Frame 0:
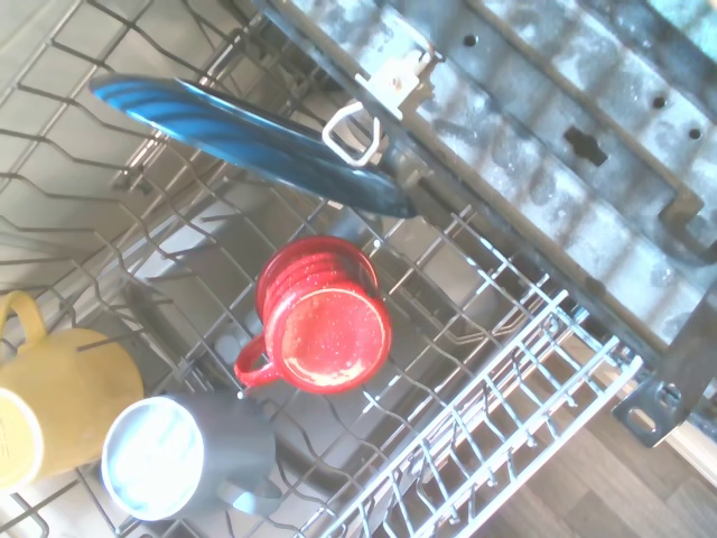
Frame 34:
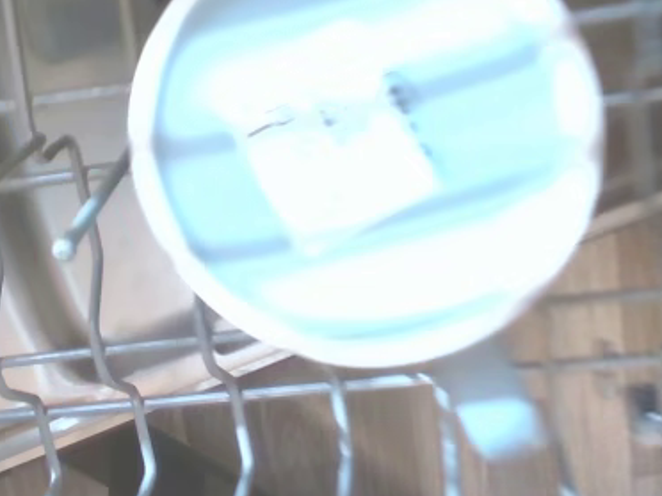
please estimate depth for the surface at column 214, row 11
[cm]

approximately 18.3 cm

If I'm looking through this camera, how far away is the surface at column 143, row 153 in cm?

approximately 18.5 cm

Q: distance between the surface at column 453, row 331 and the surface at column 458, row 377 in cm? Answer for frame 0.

approximately 3.5 cm

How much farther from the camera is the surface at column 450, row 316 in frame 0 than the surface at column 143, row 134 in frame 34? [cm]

33.3 cm

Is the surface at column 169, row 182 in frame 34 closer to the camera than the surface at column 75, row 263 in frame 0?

yes

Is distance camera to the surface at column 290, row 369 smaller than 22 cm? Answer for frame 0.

no

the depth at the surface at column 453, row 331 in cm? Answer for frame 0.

approximately 51.7 cm

